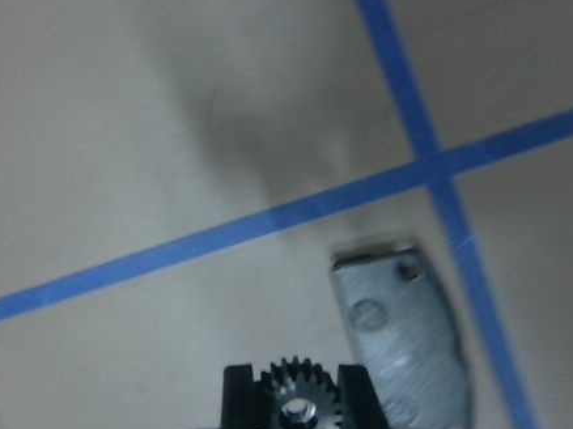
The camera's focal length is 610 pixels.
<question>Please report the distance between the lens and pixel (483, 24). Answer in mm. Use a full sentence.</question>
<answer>From the viewpoint of this photo, pixel (483, 24) is 216 millimeters away.</answer>
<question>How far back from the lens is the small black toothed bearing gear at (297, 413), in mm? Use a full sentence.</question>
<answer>The distance from the camera to the small black toothed bearing gear at (297, 413) comes out to 140 millimeters.</answer>
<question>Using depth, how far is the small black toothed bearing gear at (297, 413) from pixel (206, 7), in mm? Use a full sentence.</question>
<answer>The small black toothed bearing gear at (297, 413) and pixel (206, 7) are 148 millimeters apart.</answer>
